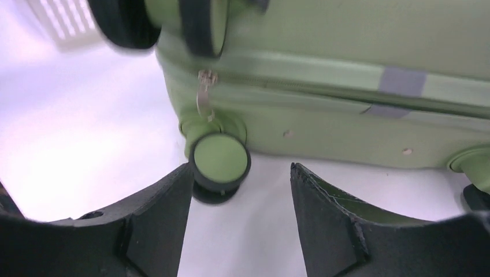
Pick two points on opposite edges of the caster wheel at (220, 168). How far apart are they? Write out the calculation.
Actual size: about 6.8 cm
Opposite edges: (216, 132), (225, 201)
Size in the image = sqrt((225 - 216)^2 + (201 - 132)^2) = 70 px
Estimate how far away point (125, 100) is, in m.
0.32
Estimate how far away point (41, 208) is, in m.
0.22
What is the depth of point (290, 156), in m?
0.29
